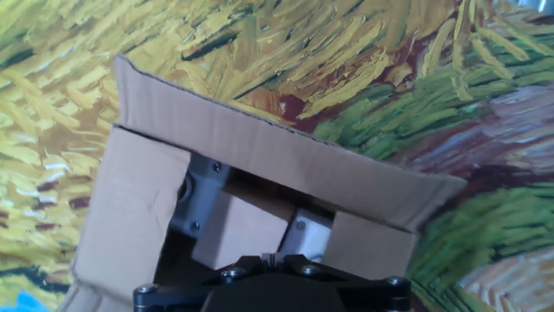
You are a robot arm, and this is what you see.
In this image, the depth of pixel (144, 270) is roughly 262 millimetres.
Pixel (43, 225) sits 403 millimetres from the camera.
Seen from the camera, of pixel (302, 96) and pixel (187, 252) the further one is pixel (302, 96).
